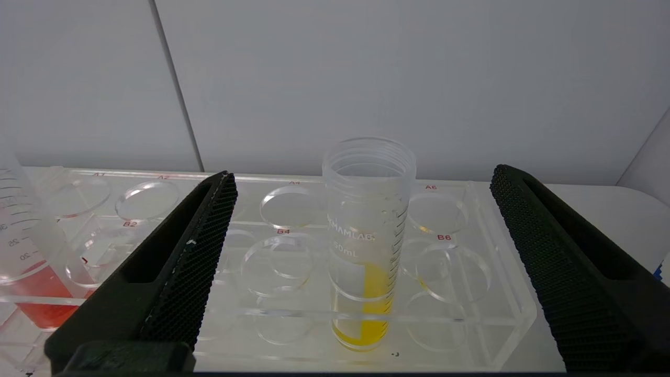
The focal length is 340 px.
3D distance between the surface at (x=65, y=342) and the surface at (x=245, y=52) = 23 cm.
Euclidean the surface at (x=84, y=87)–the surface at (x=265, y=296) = 23 cm.
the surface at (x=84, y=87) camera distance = 27 cm.
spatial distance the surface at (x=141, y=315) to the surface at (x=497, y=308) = 20 cm.
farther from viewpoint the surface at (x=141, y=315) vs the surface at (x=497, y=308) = The surface at (x=497, y=308).
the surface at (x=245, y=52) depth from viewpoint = 25 cm.
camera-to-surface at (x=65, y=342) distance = 6 cm.
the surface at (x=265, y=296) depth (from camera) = 19 cm.
